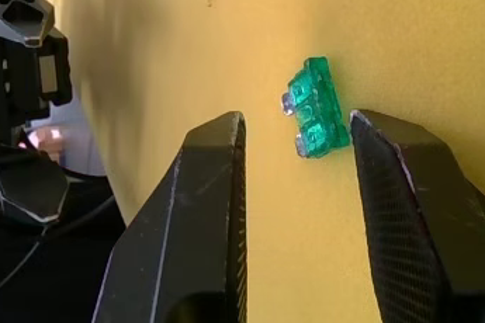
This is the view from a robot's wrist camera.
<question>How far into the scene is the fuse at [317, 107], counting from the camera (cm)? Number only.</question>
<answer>10.9</answer>
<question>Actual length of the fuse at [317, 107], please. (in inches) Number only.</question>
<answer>0.7</answer>
